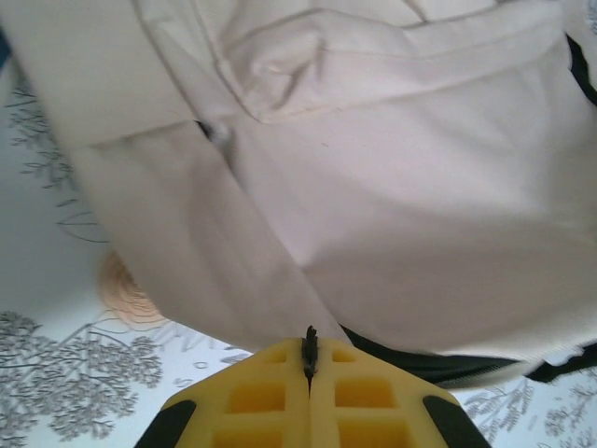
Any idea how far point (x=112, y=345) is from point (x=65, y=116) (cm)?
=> 9.8
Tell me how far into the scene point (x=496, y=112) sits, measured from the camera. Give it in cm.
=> 22.9
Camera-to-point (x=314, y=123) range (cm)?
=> 18.1
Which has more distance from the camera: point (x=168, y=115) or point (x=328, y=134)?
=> point (x=328, y=134)
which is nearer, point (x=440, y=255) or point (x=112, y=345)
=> point (x=112, y=345)
